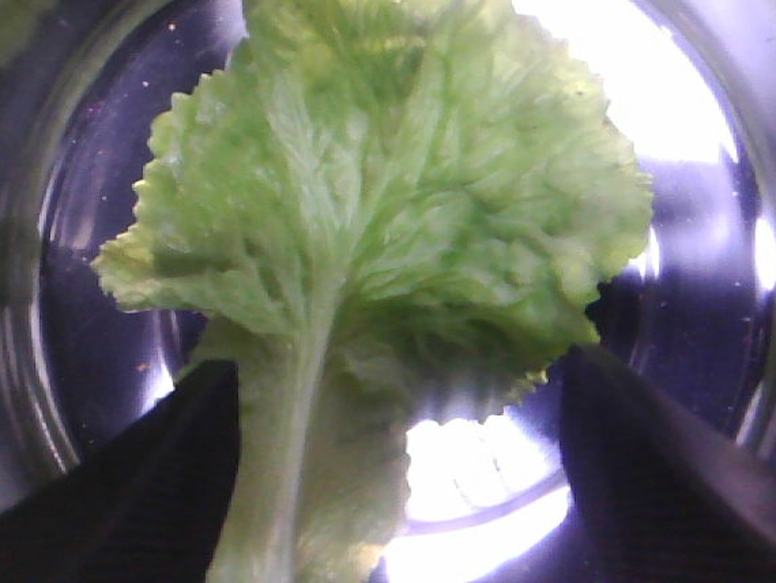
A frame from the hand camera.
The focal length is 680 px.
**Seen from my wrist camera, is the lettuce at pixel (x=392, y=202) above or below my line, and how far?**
2.6 centimetres up

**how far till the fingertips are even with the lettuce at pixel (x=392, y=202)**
3.1 centimetres

